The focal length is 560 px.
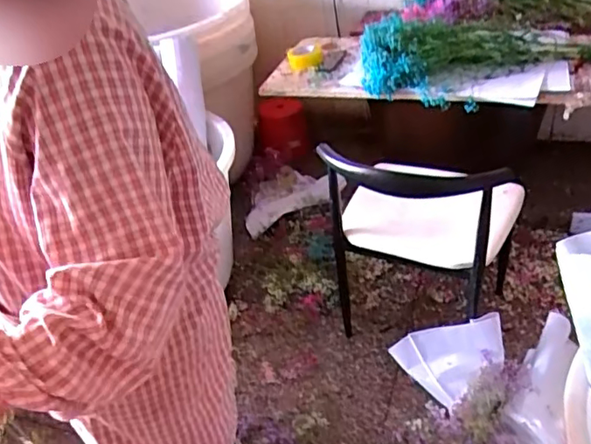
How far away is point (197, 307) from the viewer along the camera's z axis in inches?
32.41

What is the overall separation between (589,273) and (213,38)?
1.572m

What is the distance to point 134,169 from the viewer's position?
55.8cm

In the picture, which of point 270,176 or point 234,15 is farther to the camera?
point 270,176

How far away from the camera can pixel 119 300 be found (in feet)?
1.867

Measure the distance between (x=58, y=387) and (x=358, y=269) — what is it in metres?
1.499

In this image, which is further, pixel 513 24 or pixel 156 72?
pixel 513 24

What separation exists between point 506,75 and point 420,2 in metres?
0.766

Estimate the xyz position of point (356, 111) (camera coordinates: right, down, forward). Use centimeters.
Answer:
(27.6, -50.3, 253.8)

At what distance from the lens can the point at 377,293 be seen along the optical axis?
1969mm

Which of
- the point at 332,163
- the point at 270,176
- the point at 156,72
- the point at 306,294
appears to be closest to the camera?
the point at 156,72

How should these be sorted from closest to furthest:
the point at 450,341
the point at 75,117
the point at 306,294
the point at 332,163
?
the point at 75,117 → the point at 332,163 → the point at 450,341 → the point at 306,294

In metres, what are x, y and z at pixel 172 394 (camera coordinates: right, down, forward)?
(-0.193, 0.271, 0.878)

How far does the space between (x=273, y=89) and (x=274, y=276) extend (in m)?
0.674

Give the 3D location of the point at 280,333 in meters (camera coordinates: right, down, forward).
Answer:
(-0.052, 0.377, 1.889)

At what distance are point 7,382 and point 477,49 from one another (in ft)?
5.525

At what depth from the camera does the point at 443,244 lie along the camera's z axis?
1.448 metres

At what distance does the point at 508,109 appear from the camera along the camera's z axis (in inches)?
68.78

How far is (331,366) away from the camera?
1.734 meters

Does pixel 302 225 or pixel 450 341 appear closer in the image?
pixel 450 341

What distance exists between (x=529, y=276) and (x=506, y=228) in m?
0.581

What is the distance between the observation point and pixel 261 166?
8.582 feet

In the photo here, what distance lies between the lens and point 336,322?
1904 millimetres
